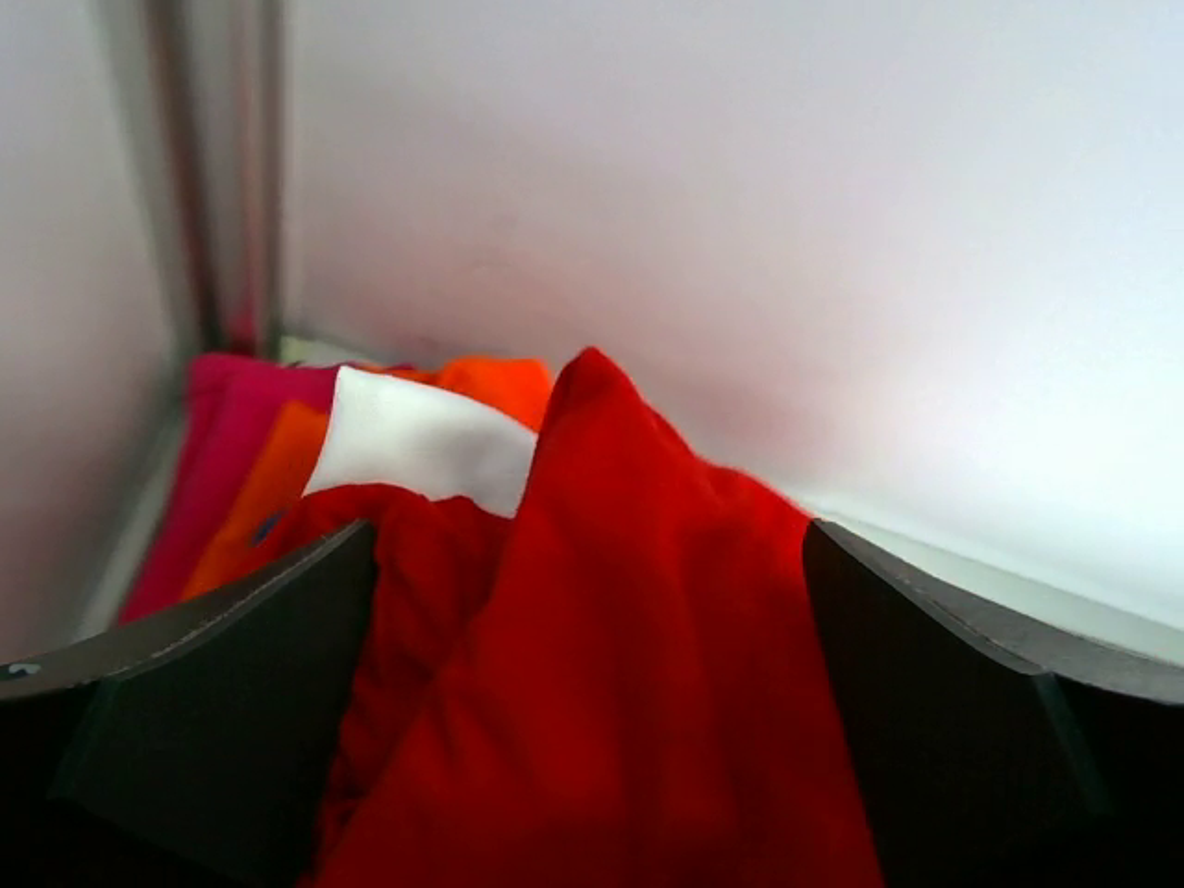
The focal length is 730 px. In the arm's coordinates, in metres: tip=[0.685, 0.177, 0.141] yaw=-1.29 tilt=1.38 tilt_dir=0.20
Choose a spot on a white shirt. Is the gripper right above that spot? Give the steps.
White shirt: pixel (424, 439)
Spot straight below the gripper: (588, 539)
Gap right in the picture ≈ -0.035 m
Gap up in the picture ≈ 0.019 m
Picture right, in the arm's axes = (cos(yaw), sin(yaw)) = (cos(-1.29), sin(-1.29)) = (0.277, -0.961)
Picture up, in the arm's axes = (-sin(yaw), cos(yaw)) = (0.961, 0.277)
Move = gap right × picture right + gap up × picture up = -0.035 × (0.277, -0.961) + 0.019 × (0.961, 0.277) = (0.009, 0.039) m
Target = tip + move = (0.685, 0.177) + (0.009, 0.039) = (0.694, 0.216) m
Distance to move = √(0.009² + 0.039²) = 0.040 m
Lined up (within 0.02 m)? 0.040 ≥ 0.02, so no
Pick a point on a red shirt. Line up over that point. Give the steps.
Red shirt: pixel (629, 648)
Spot straight below the gripper: (588, 539)
Gap right in the picture ≈ -0.004 m
Gap up in the picture ≈ -0.028 m
Picture right, in the arm's axes = (cos(yaw), sin(yaw)) = (cos(-1.29), sin(-1.29)) = (0.277, -0.961)
Picture up, in the arm's axes = (-sin(yaw), cos(yaw)) = (0.961, 0.277)
Move = gap right × picture right + gap up × picture up = -0.004 × (0.277, -0.961) + (-0.028) × (0.961, 0.277) = (-0.028, -0.004) m
Target = tip + move = (0.685, 0.177) + (-0.028, -0.004) = (0.657, 0.173) m
Distance to move = √((-0.028)² + (-0.004)²) = 0.028 m
Lined up before moving (within 0.02 m)? 0.028 ≥ 0.02, so no
